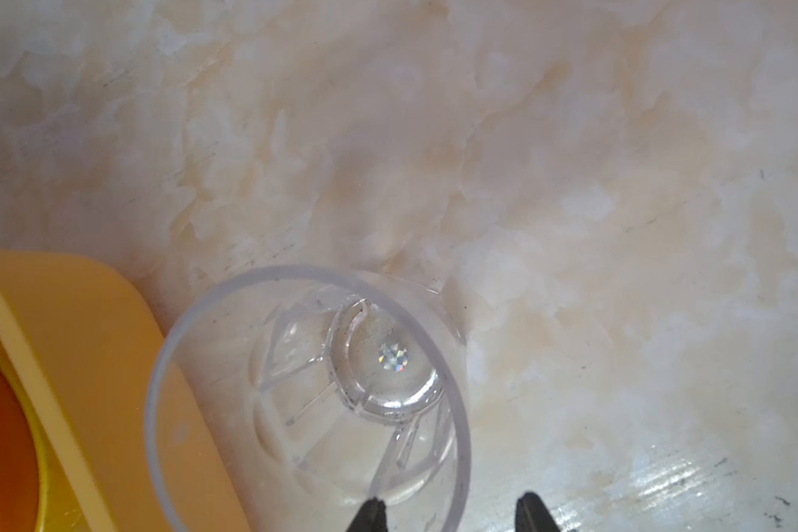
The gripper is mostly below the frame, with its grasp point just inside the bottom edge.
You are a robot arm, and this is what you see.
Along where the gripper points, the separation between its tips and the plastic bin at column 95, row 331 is 6.8 cm.
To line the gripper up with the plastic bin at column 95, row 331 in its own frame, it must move 0.6 cm up.
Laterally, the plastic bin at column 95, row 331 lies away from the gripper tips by 13.1 cm to the left.
